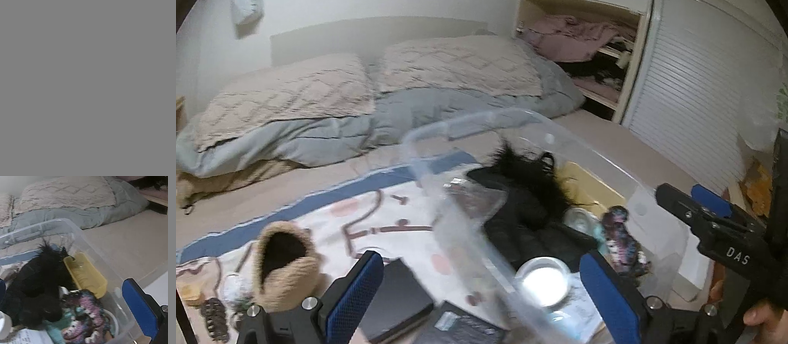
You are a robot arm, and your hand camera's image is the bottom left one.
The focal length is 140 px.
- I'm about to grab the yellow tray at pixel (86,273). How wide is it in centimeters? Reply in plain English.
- Best guess: 5.3 centimetres.
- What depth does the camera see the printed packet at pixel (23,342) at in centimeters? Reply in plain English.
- Approximately 15.6 centimetres.
